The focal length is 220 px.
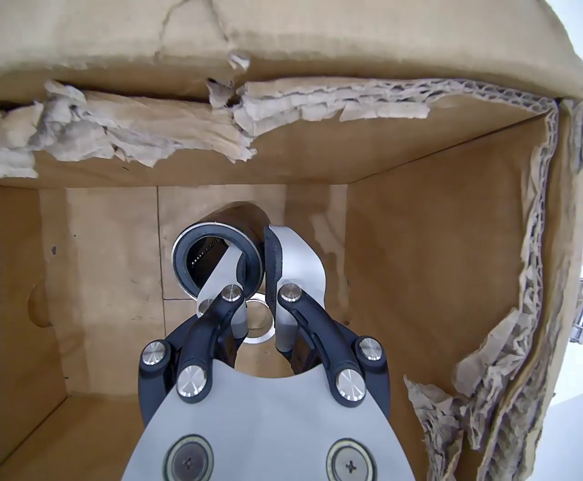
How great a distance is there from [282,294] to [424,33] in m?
0.087

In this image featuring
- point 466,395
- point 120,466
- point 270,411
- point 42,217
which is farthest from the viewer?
point 42,217

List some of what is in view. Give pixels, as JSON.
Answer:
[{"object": "box", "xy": [432, 227]}, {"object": "metal tube", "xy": [201, 246]}]

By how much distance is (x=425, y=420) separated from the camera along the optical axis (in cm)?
9.2

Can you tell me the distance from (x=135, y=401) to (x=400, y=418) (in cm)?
25.0

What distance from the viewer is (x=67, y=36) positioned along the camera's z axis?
4.2 cm

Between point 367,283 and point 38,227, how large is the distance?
297 millimetres

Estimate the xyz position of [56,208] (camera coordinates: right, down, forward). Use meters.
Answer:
(-0.207, -0.023, 0.194)

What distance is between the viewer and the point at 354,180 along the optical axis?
0.186m

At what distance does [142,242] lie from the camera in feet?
0.664

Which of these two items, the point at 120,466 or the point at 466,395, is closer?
the point at 466,395

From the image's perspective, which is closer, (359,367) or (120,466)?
(359,367)

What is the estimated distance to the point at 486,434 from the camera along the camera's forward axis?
0.067 meters

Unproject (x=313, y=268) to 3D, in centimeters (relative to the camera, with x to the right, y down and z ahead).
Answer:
(1.4, 1.6, 9.8)

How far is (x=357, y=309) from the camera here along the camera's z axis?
195 millimetres

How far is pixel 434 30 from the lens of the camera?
0.149 ft

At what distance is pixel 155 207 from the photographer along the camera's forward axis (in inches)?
7.90

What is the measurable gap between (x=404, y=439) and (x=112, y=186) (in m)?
0.290
